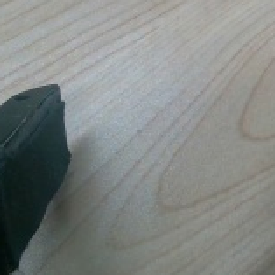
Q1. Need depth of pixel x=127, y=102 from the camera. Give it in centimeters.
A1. 11.3

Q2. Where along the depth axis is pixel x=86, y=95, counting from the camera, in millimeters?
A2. 115

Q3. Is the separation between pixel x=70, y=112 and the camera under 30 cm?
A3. yes

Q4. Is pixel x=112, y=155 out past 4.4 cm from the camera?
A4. yes

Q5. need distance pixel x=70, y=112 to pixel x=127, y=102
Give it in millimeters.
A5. 17

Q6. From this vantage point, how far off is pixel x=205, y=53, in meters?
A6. 0.117

